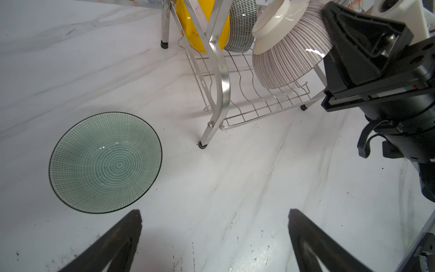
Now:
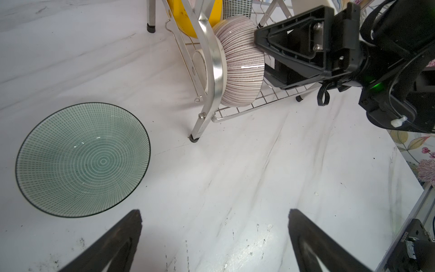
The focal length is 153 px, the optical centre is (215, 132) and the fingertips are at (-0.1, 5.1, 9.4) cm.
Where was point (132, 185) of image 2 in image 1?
[145, 187]
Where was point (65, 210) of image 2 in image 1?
[88, 207]
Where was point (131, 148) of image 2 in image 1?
[144, 153]
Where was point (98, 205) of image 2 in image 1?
[115, 204]
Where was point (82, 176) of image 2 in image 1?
[100, 178]
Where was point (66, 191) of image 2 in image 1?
[87, 190]
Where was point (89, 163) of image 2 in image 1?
[107, 166]
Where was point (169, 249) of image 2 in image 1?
[176, 250]
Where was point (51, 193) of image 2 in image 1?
[76, 191]
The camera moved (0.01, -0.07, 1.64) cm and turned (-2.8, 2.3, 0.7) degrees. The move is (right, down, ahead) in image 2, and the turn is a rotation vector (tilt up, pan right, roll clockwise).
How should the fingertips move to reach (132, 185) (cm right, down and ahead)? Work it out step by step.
Match in image 1: (145, 187)
Lens distortion: small
With the camera's turn undone = (145, 187) rotated by (2.8, -2.3, -0.7) degrees = (139, 181)
Disparity in x = 139 - 132 = 7 px, too small to triangulate
Depth by eye ≈ 16.8 cm
Right of the camera ≈ -9.1 cm
Down from the camera ≈ 5.5 cm
Offset = (right, down, depth) - fingertips = (-9.1, 5.5, 16.8) - (-0.1, 5.1, 9.4) = (-9.0, 0.4, 7.4) cm
Is that point where the fingertips would close? no
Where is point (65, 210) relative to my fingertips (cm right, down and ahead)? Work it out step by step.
Match in image 1: (88, 207)
Lens distortion: small
With the camera's turn undone = (88, 207) rotated by (2.8, -2.3, -0.7) degrees = (81, 202)
Disparity in x = 81 - 65 = 16 px
Pixels from centre = 81 - 215 = -134 px
Depth = (focal length × move right - pixels from centre × move ahead) / disparity = (153 × 0.01 - (-134) × 1.64) / 16 = (1.53 - (-219.76)) / 16 = 221.29 / 16 = 13.8 cm
Right of the camera ≈ -13.5 cm
Down from the camera ≈ 6.7 cm
Offset = (right, down, depth) - fingertips = (-13.5, 6.7, 13.8) - (-0.1, 5.1, 9.4) = (-13.4, 1.6, 4.4) cm
Is that point where the fingertips would close? no
